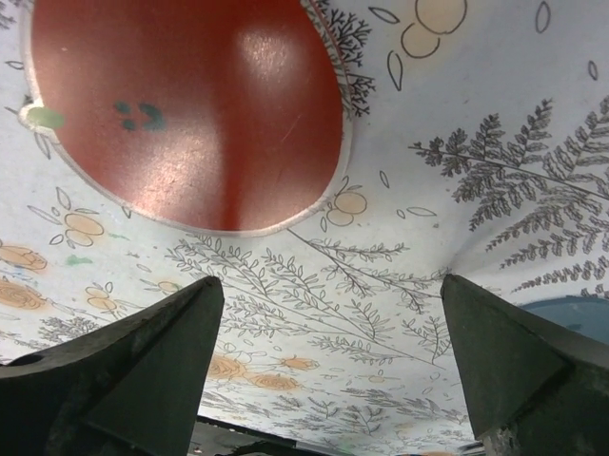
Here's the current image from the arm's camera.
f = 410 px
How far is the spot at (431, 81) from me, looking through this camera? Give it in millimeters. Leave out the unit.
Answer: 92
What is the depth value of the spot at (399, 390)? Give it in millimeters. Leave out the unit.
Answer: 249
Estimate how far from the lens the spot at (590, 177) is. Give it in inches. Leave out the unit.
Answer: 4.2
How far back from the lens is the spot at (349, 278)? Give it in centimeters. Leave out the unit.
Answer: 15.8
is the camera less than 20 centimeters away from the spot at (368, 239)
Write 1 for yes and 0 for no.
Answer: 1
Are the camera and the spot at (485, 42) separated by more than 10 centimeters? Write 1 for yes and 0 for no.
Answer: 0
